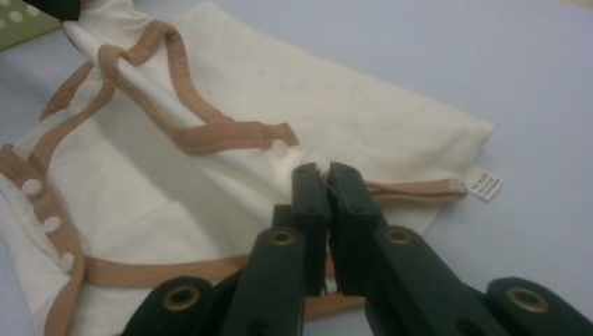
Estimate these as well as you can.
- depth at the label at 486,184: 17.5cm
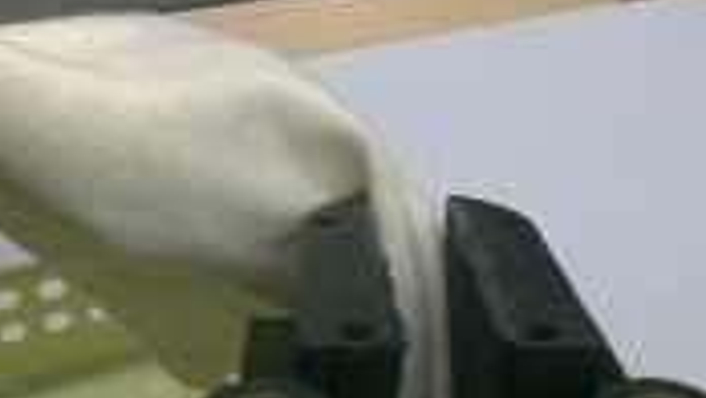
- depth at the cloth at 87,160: 10.3cm
